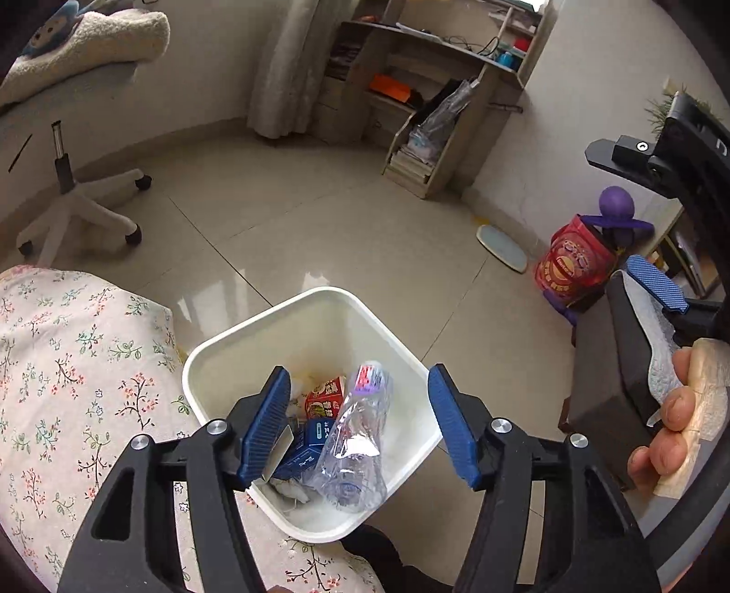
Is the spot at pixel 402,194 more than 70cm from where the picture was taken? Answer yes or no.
yes

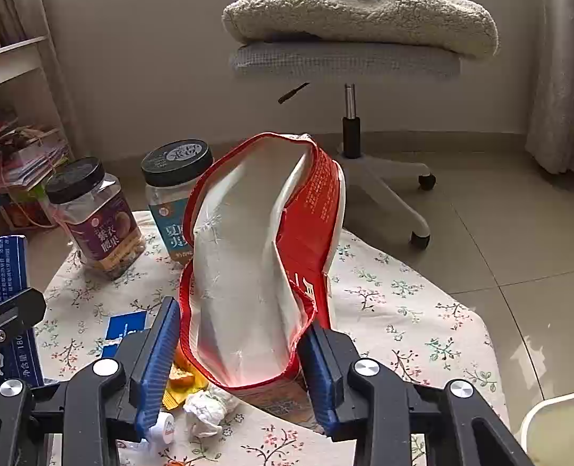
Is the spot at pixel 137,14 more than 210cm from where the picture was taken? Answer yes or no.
no

